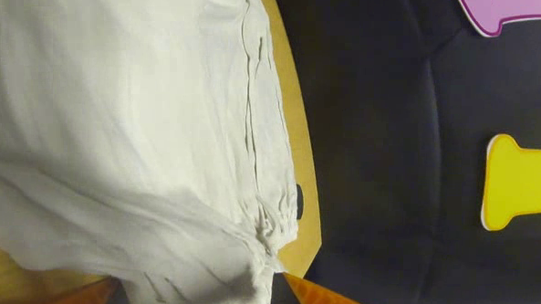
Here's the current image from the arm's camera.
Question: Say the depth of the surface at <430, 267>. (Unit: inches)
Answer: I'd say 20.7 in.

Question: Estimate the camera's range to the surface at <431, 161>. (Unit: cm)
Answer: 49.9 cm, roughly.

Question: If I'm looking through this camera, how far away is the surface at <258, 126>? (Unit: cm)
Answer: I'd estimate 33.2 cm.

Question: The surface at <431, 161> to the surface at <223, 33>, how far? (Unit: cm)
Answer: I'd say 44.4 cm.

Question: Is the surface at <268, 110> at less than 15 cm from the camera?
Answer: Nope

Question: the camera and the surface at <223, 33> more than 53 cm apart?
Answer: Nope

